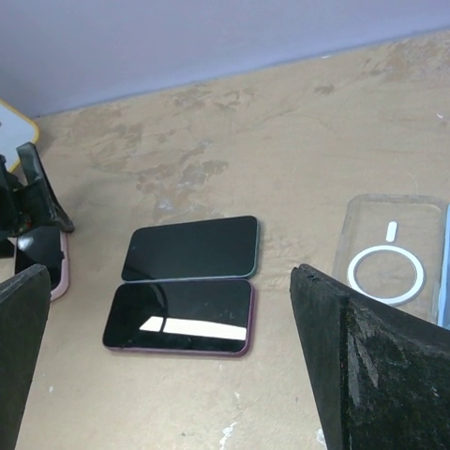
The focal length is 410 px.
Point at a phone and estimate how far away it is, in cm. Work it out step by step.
Position in the image: (171, 316)
Edges: (176, 352), (180, 281)
Apparent span = √((180 − 176)² + (352 − 281)²) = 71 px
Physical span ≈ 6.8 cm
Depth = focal length × physical span / apparent span = 410 × 6.8 / 71 = 39.3 cm
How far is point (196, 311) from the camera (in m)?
0.371
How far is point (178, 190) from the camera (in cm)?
49.1
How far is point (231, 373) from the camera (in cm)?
33.1
